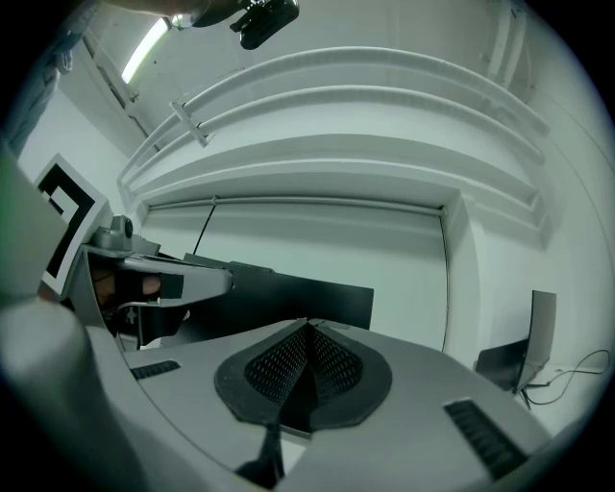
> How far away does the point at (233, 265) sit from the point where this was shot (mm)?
301 mm.
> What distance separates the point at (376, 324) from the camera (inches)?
23.2 in.
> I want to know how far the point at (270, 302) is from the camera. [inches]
10.1 in.
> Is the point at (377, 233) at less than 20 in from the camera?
Nope.
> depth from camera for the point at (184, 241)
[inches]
39.0 in.
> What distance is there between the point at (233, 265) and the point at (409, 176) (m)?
0.837 m.
